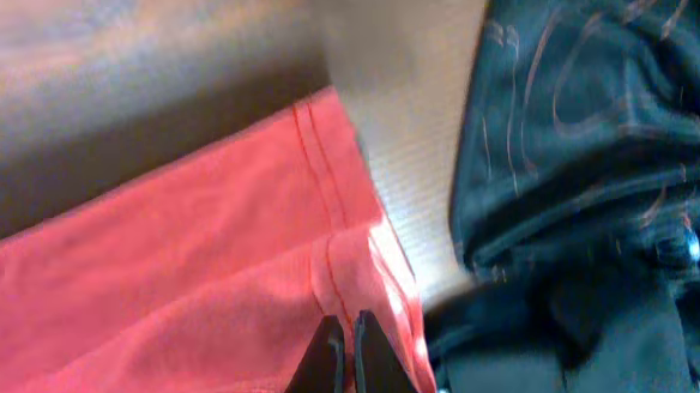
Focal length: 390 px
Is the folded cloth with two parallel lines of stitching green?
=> No, it's red.
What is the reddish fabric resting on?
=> The reddish fabric is lying on a brownish, wood-like surface.
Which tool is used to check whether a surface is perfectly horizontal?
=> A spirit level
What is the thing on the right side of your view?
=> It is a crumpled piece of dark, bluish-green fabric with lighter curving lines on it.
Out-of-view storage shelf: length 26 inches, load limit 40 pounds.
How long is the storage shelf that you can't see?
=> 26 inches
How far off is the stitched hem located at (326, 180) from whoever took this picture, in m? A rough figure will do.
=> 0.17 m
